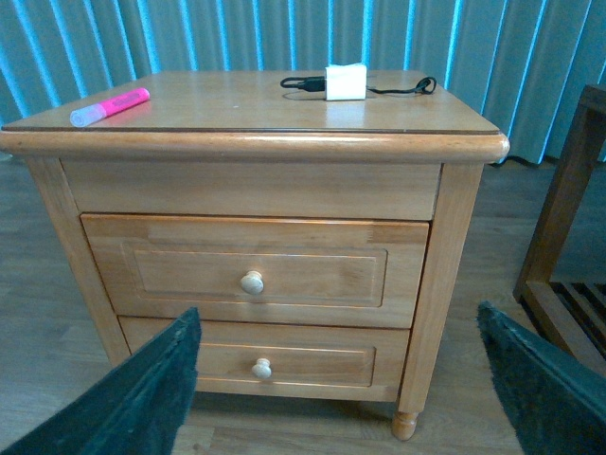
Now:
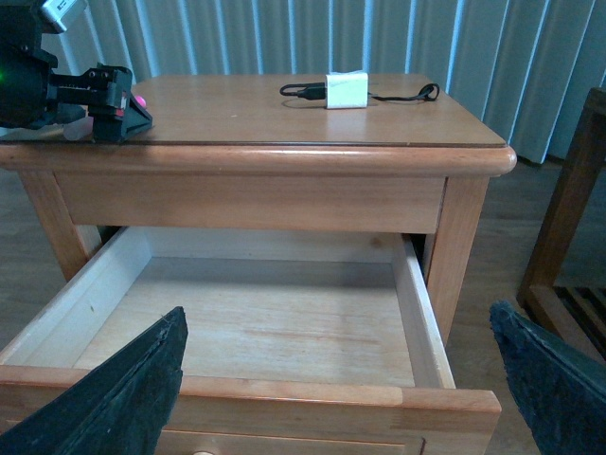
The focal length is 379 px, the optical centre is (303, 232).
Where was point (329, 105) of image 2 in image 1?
[329, 97]
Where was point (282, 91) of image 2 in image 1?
[283, 83]
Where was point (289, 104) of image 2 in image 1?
[289, 96]
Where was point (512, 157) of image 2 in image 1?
[505, 144]
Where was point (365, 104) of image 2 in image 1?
[363, 97]
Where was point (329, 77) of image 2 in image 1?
[328, 69]
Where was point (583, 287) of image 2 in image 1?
[579, 283]
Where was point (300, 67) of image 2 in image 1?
[300, 67]
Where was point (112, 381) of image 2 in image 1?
on the gripper
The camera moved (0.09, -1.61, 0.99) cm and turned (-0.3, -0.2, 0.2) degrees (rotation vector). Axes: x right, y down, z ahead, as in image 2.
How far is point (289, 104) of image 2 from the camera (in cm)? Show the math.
Match in image 1: (289, 96)
Lens distortion: small
Without the rotation = (289, 96) rotated by (0.3, 0.2, -0.2) degrees = (290, 94)
Parallax in y = 94 - 104 = -10 px
Pixels from centre = 94 - 232 = -138 px
Depth = (focal length * move down - pixels from centre * move ahead) / parallax = (379 * (-1.61) - (-138) * 0.99) / (-10) = (-610.19 - (-136.62)) / (-10) = -473.57 / (-10) = 47.4 cm
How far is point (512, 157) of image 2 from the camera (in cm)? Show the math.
Match in image 1: (505, 144)
Lens distortion: small
Without the rotation = (505, 144) rotated by (0.3, 0.2, -0.2) degrees = (507, 141)
Parallax in y = 141 - 157 = -16 px
Pixels from centre = 141 - 232 = -91 px
Depth = (focal length * move down - pixels from centre * move ahead) / parallax = (379 * (-1.61) - (-91) * 0.99) / (-16) = (-610.19 - (-90.09)) / (-16) = -520.1 / (-16) = 32.5 cm
